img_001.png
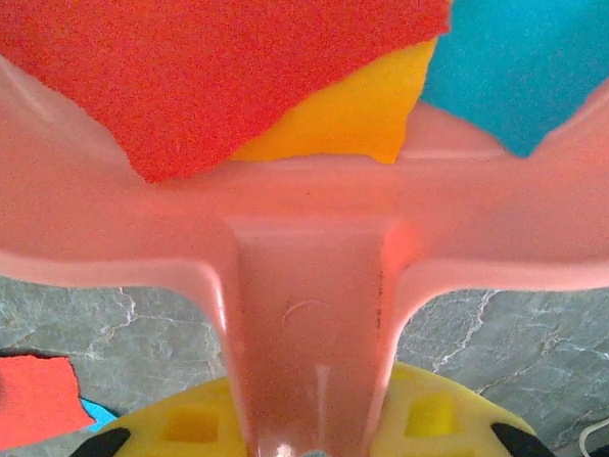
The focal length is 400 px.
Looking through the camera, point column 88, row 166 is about 7.4 cm away.
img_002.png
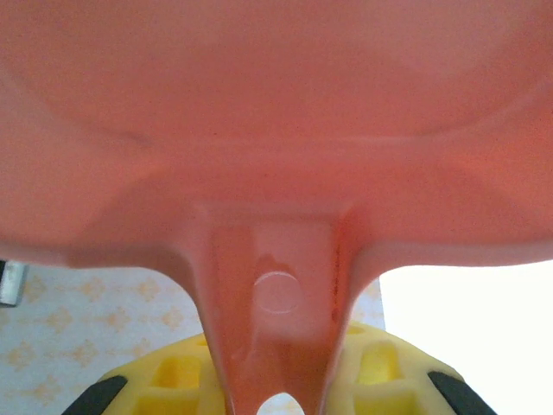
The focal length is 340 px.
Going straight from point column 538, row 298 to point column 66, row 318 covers 96.6 cm.
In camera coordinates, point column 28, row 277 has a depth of 75.0 cm.
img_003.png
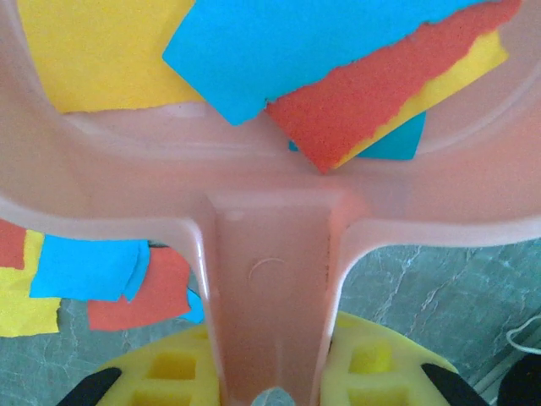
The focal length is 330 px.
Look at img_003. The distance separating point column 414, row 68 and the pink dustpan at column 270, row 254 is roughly 4.8 cm.
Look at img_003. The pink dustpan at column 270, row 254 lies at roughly 6.4 cm from the camera.
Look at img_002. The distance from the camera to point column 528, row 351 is 64.3 cm.
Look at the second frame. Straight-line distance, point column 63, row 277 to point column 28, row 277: 6.8 cm.
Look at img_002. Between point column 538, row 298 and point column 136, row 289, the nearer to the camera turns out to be point column 538, row 298.
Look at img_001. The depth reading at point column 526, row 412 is 17.0 cm.
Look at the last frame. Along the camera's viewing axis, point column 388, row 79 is 6.9 cm out.
